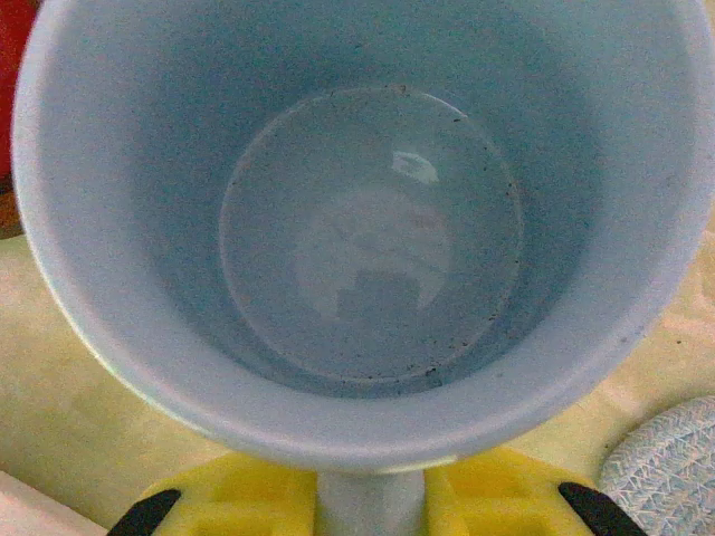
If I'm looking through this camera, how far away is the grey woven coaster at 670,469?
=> approximately 13.9cm
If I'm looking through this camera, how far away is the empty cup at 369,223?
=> approximately 13.4cm
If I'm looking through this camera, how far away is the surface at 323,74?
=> approximately 12.6cm
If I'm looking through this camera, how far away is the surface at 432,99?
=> approximately 13.0cm
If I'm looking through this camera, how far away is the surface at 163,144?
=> approximately 8.8cm
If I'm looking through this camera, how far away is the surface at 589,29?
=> approximately 6.9cm
